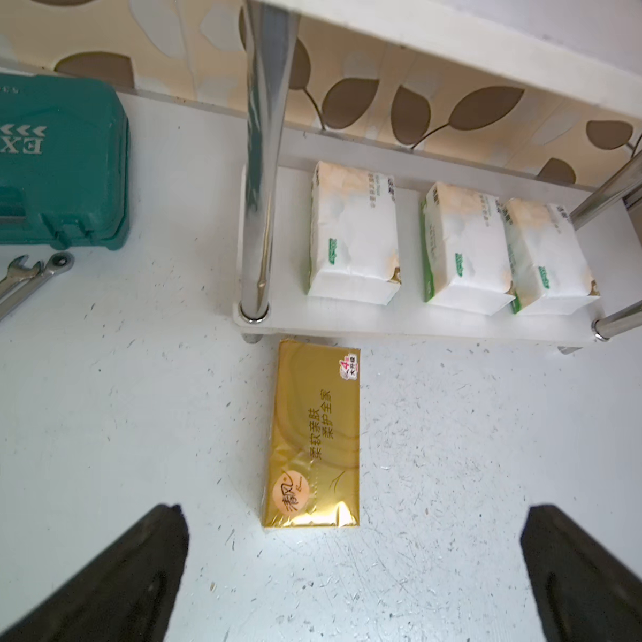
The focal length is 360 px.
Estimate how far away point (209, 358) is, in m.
0.392
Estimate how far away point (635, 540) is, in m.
0.461
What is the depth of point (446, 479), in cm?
41.9
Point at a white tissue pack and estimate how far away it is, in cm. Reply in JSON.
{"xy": [356, 266], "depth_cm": 34.4}
